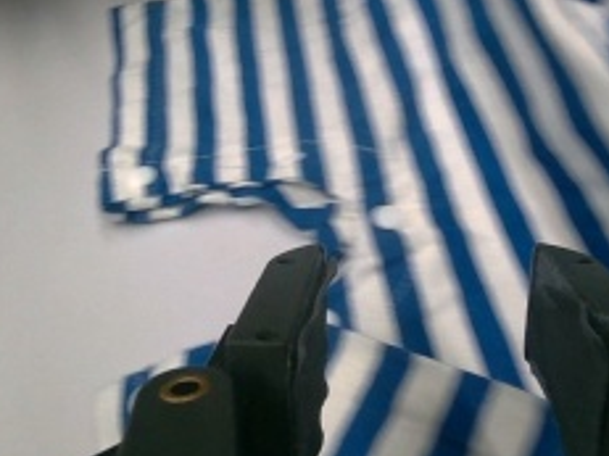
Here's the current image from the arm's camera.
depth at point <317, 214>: 17.8cm.
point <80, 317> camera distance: 18.0cm.
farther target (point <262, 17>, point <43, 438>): Point <262, 17>.
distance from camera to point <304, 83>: 21.6cm.
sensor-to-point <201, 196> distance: 19.6cm.
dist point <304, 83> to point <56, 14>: 14.3cm.
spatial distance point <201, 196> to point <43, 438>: 8.4cm.
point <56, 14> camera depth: 28.8cm.
